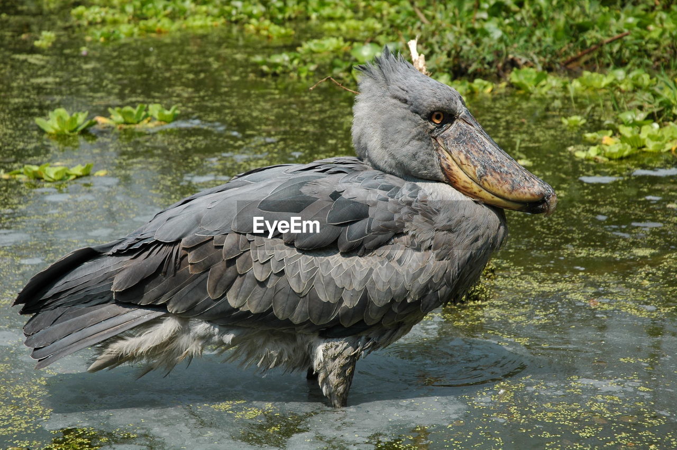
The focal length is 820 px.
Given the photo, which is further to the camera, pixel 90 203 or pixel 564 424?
pixel 90 203

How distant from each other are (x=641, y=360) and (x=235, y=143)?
4361 millimetres

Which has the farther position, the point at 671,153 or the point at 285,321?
the point at 671,153

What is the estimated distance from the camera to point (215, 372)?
3943mm

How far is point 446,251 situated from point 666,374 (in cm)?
118

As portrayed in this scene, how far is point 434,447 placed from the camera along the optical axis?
10.5ft

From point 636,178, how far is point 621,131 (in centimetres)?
69

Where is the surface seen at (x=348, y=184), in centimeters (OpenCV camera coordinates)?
(5, -18, 356)

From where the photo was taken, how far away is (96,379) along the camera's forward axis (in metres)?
3.85

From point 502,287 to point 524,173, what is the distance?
1.11 meters

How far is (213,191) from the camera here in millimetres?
3820

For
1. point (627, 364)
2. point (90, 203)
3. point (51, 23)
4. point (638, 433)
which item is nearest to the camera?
point (638, 433)

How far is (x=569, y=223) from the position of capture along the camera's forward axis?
18.0 ft

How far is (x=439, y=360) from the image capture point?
157 inches

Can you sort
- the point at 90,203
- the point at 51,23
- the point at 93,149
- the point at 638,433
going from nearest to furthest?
the point at 638,433 → the point at 90,203 → the point at 93,149 → the point at 51,23

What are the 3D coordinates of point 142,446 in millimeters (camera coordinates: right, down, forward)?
(-772, 873, 3211)

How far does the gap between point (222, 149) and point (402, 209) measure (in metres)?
3.86

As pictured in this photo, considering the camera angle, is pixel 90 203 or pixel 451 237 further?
pixel 90 203

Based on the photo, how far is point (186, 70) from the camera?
33.4 ft

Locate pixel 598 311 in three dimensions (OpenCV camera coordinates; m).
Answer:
(1.39, 0.46, 4.37)

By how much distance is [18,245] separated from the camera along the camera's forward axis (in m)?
5.22

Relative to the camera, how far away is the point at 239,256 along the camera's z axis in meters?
3.46

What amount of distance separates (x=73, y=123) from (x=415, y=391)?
505cm
